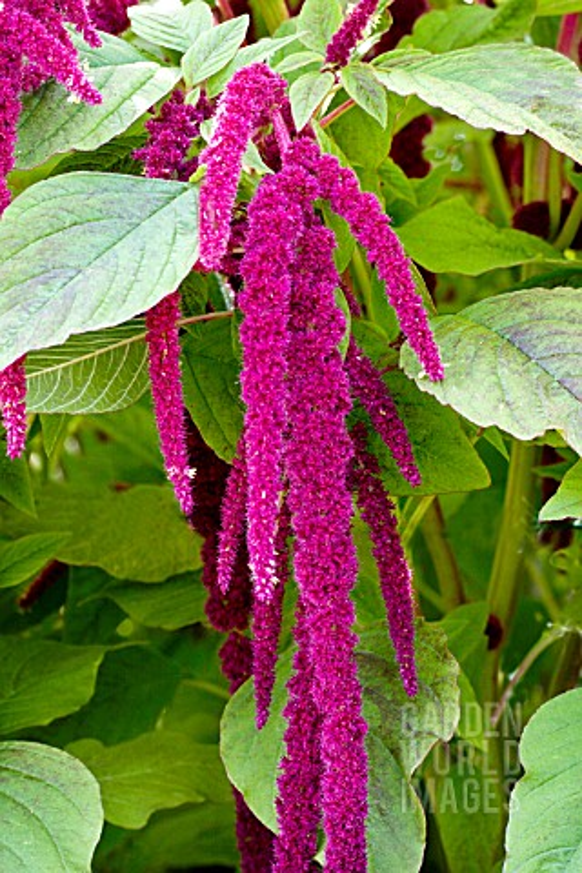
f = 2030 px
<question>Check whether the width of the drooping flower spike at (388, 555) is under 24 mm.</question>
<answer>Yes.</answer>
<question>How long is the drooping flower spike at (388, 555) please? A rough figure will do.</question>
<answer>Roughly 143 mm.</answer>
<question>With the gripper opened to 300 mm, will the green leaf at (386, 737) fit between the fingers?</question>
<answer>Yes.</answer>
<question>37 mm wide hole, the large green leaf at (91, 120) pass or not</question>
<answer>No.</answer>
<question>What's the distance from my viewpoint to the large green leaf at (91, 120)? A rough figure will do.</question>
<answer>Roughly 1079 mm.</answer>
